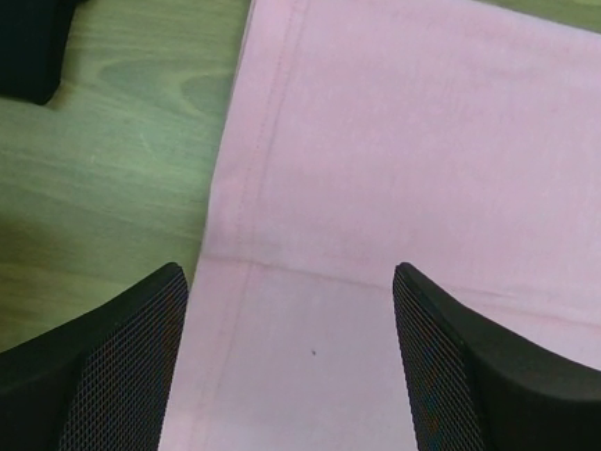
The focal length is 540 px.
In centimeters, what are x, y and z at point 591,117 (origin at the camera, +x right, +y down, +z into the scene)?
(14.1, -5.2, 25.7)

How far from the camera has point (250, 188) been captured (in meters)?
0.243

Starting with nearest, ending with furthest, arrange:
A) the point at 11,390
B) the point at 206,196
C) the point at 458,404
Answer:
the point at 11,390
the point at 458,404
the point at 206,196

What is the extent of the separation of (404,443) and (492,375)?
0.664 feet

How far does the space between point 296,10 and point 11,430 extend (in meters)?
0.214

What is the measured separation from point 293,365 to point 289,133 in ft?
0.347

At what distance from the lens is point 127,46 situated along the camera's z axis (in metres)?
0.236

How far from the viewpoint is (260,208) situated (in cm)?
24.4

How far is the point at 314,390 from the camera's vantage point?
0.830 ft

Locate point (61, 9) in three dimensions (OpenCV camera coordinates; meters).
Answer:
(-0.096, -0.087, 0.216)

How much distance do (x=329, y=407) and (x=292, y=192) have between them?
0.333 feet

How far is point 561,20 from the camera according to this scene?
0.255 m

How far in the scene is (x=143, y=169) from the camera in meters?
0.240

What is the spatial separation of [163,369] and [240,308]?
116mm

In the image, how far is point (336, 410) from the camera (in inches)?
10.02

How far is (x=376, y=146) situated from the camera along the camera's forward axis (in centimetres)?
24.8

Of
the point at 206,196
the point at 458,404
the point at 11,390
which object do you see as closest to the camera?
the point at 11,390

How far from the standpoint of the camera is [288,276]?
9.78 inches

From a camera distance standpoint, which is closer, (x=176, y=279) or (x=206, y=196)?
(x=176, y=279)

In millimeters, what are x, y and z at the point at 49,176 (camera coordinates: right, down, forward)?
(-109, -21, 236)

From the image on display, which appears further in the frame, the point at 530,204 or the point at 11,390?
the point at 530,204

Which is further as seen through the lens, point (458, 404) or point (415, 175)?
point (415, 175)
